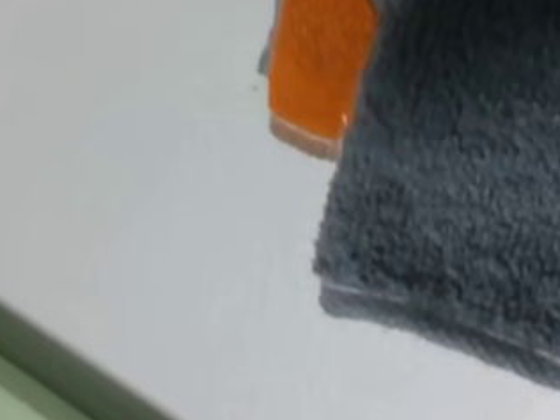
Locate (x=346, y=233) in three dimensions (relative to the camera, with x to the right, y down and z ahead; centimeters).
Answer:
(1.3, 0.4, 20.4)

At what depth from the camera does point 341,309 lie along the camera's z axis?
22.0 centimetres

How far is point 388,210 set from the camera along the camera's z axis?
0.199 meters

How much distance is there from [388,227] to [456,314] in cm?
2.0

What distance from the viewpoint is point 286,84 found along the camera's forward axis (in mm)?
209

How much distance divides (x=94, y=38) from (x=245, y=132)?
45 mm

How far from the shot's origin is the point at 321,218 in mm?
227

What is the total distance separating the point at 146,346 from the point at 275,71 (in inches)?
3.47

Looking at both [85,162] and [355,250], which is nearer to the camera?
[355,250]

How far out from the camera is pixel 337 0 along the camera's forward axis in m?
0.196

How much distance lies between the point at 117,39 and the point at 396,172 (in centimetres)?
8.1

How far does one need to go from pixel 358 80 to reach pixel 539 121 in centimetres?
3.5

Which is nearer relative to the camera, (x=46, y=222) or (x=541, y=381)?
(x=541, y=381)

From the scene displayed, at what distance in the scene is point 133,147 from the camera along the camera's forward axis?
0.250 meters

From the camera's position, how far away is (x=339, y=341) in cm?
23.4

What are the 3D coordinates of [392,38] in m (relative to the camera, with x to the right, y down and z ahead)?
(0.020, -0.030, 0.189)

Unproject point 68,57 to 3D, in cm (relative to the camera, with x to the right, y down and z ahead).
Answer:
(-5.0, -3.6, 25.3)

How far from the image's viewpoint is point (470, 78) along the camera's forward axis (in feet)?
0.605

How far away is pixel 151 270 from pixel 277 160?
0.049 m

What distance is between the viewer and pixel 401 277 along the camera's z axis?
201 mm

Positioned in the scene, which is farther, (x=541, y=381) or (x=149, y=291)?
(x=149, y=291)
